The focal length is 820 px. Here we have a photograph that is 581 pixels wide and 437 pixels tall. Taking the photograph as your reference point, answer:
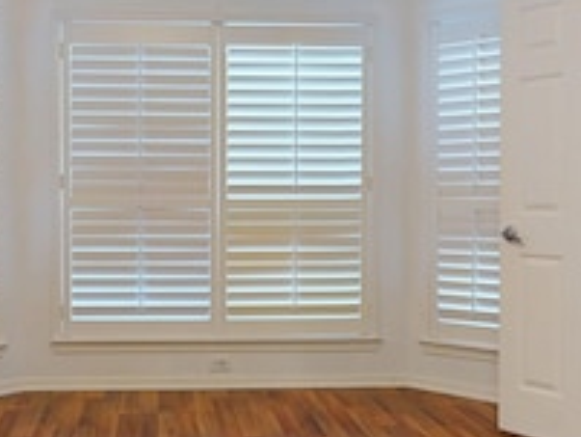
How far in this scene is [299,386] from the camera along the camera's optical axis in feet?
15.8

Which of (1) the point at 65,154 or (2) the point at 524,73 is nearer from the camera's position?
(2) the point at 524,73

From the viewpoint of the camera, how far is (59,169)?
463 centimetres

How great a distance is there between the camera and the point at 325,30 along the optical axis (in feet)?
15.9

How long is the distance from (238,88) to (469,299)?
69.4 inches

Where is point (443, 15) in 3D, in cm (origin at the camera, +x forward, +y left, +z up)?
(474, -84, 114)

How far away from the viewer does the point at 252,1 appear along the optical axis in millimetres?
4795

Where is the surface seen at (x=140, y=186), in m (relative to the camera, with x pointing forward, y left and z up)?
(4.69, 0.88, 0.18)

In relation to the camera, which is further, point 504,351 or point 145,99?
point 145,99

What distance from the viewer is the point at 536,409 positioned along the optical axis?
3811 mm

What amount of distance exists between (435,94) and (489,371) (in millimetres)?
1576

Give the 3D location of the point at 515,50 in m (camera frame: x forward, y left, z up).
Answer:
(3.87, -1.01, 0.77)

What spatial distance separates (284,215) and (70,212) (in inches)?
49.0

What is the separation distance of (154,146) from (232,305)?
40.6 inches

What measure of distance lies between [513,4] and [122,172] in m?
2.25

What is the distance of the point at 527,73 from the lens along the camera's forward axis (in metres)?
3.83

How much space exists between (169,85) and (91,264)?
1.13m

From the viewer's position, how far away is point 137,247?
4.71m

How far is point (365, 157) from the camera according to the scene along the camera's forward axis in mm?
4875

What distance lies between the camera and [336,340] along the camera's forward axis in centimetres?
487

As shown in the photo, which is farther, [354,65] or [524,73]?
[354,65]
